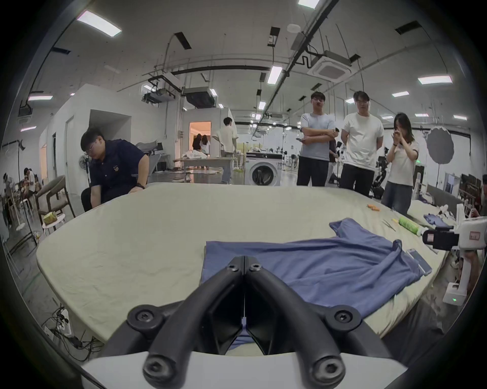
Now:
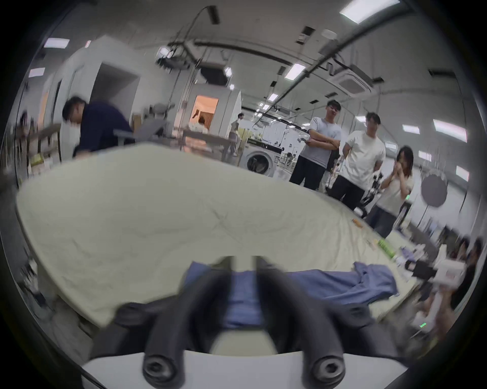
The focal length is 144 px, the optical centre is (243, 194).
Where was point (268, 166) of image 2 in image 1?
[273, 174]
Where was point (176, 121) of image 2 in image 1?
[176, 152]
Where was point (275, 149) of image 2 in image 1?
[275, 156]
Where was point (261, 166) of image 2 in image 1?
[267, 176]
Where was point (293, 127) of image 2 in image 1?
[289, 128]
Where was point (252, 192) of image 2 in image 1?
[255, 206]
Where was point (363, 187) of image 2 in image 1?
[371, 167]
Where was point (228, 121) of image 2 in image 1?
[225, 140]
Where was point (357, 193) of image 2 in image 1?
[367, 175]
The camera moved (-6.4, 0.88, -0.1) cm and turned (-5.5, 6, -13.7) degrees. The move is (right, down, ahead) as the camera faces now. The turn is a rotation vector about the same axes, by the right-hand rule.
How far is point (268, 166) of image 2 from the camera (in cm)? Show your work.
Same point in image 1: (273, 174)
Lens distortion: small
Corrected for the turn = (273, 174) rotated by (5.5, -6, 13.7) degrees = (264, 166)
Parallax in x = 264 - 268 = -4 px, too small to triangulate
Depth by eye ~ 229.2 cm
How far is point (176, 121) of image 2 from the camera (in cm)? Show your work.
Same point in image 1: (176, 152)
Lens distortion: too large to triangulate
Depth by eye ~ 561.3 cm
